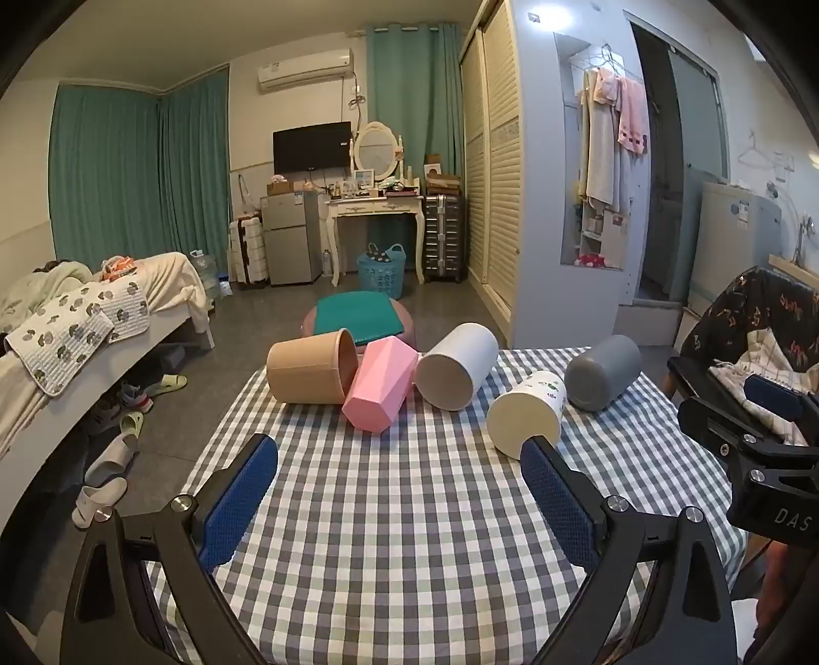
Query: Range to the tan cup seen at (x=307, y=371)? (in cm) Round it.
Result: Approximately 32 centimetres.
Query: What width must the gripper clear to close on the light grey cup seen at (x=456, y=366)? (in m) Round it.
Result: Approximately 0.07 metres.
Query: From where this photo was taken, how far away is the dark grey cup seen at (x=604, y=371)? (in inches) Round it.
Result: Approximately 11 inches.
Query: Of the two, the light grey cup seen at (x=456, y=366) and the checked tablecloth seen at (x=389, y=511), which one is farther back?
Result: The light grey cup.
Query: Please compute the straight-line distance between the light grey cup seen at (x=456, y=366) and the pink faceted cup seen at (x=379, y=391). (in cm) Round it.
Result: Approximately 8 centimetres.
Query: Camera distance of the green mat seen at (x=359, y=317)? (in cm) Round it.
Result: Approximately 69 centimetres.
